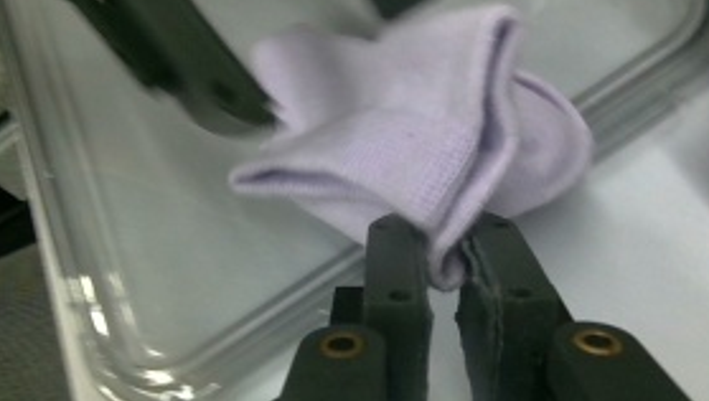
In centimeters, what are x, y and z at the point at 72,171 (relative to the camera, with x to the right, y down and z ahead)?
(-9.6, -1.0, 19.5)

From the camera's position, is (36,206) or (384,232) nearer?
(384,232)

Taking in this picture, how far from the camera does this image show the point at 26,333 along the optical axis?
0.970 ft

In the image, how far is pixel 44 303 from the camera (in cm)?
30.0

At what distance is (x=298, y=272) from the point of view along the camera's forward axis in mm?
149

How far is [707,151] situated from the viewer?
126 mm

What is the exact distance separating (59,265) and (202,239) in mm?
50

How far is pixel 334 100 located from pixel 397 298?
5.5 cm

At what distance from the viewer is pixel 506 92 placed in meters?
0.098

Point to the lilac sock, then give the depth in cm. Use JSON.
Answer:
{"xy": [425, 140], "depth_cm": 9.6}

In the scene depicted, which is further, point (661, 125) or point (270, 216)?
point (270, 216)

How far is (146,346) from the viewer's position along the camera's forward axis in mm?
156

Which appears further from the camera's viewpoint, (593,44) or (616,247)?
(593,44)

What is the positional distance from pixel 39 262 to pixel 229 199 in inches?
8.10

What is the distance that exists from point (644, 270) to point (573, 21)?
73mm

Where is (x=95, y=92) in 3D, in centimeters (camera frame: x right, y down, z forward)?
(-9.4, -3.9, 20.8)

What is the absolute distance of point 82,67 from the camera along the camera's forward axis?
0.216 meters

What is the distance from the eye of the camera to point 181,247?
0.166 metres
